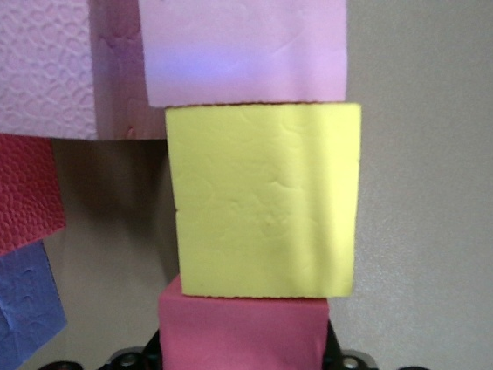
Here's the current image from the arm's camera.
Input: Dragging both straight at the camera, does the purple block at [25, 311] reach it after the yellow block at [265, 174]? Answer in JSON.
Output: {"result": "yes"}
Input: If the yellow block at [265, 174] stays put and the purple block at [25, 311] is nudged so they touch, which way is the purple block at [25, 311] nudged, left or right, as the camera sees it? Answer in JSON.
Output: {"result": "right"}
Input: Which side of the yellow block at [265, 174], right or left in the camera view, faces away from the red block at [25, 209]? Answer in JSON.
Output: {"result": "right"}
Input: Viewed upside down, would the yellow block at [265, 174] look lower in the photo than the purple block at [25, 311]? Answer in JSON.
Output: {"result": "yes"}
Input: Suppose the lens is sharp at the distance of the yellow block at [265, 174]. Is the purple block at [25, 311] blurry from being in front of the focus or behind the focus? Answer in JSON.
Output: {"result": "behind the focus"}
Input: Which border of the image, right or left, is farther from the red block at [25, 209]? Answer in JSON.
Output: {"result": "right"}
